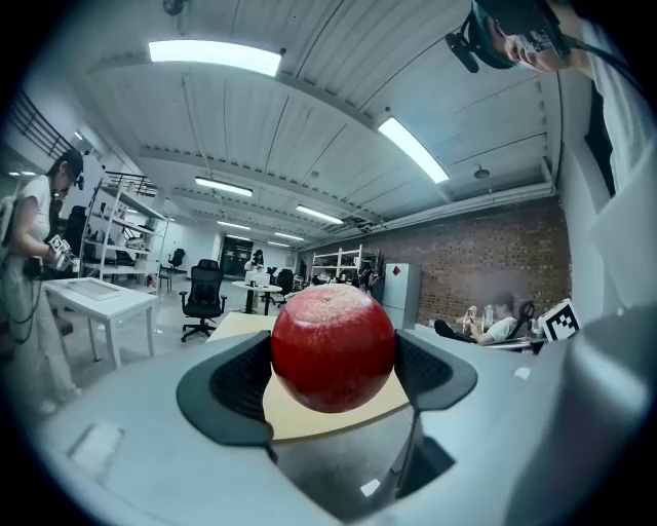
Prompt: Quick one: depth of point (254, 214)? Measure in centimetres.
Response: 463.4

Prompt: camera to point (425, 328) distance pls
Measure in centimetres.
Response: 260.7

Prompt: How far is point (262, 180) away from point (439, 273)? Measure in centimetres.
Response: 378.7

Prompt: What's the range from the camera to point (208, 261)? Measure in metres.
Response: 2.053

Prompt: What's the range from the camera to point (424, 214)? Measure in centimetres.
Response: 261.8

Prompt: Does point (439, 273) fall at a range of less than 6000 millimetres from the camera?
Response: Yes.

